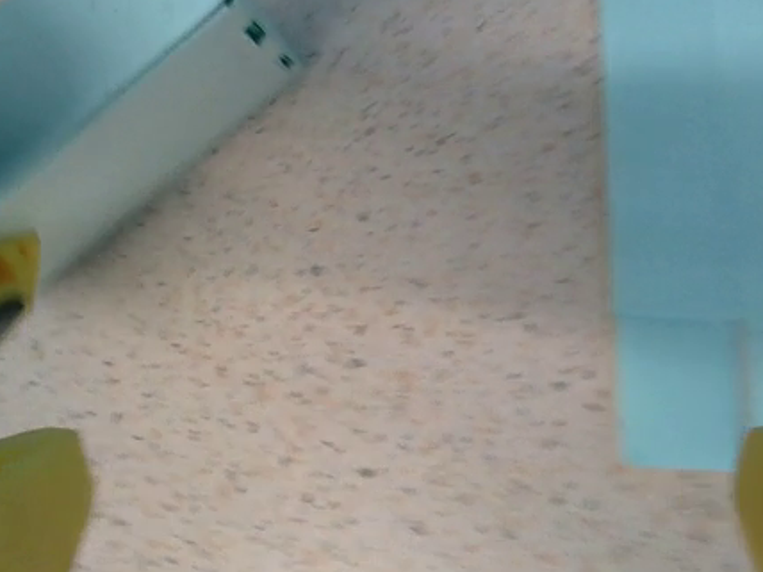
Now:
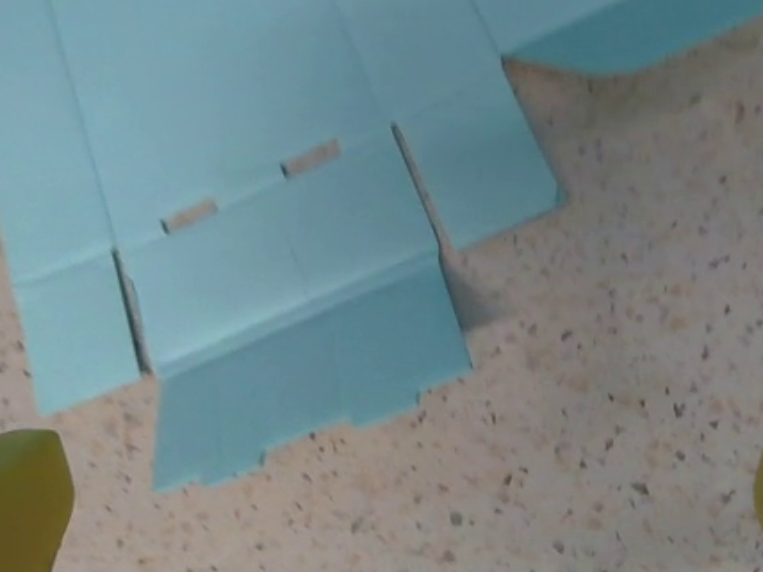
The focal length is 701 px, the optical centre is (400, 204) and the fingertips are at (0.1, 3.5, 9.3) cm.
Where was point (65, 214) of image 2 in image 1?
[683, 263]
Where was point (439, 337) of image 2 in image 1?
out of view
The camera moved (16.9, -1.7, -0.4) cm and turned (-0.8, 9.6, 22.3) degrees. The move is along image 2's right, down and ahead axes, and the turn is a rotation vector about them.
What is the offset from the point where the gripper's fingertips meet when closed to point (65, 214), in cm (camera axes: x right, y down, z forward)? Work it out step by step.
In image 1: (683, 263)
Lens distortion: small
With the camera's turn undone = (683, 263) rotated by (0.8, -9.6, -22.3) degrees = (556, 166)
Shift in x = 556 − 65 = 491 px
Pixels from centre = 556 − 400 = 156 px
Depth = (focal length × move right − pixels from centre × move ahead) ÷ shift = (701 × 16.9 − 156 × (-0.4)) ÷ 491 = (11846.9 − (-62.4)) ÷ 491 = 11909.3 ÷ 491 = 24.3 cm
Right of the camera = (x − centre x) × depth ÷ focal length = (65 − 400) × 24.3 ÷ 701 = -11.6 cm
Down from the camera = (y − centre y) × depth ÷ focal length = (214 − 204) × 24.3 ÷ 701 = 0.3 cm
Offset = (right, down, depth) − fingertips = (-11.6, 0.3, 24.3) − (0.1, 3.5, 9.3) = (-11.7, -3.2, 15.0) cm
Between the fingers? no
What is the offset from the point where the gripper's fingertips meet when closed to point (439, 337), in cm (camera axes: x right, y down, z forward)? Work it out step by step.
In image 1: out of view, so can't triangulate
Depth by eye ≈ 19.2 cm
Right of the camera = (x − centre x) × depth ÷ focal length = (439 − 400) × 19.2 ÷ 701 = 1.1 cm
Down from the camera = (y − centre y) × depth ÷ focal length = (337 − 204) × 19.2 ÷ 701 = 3.6 cm
Offset = (right, down, depth) − fingertips = (1.1, 3.6, 19.2) − (0.1, 3.5, 9.3) = (1.0, 0.1, 9.9) cm
Between the fingers? no
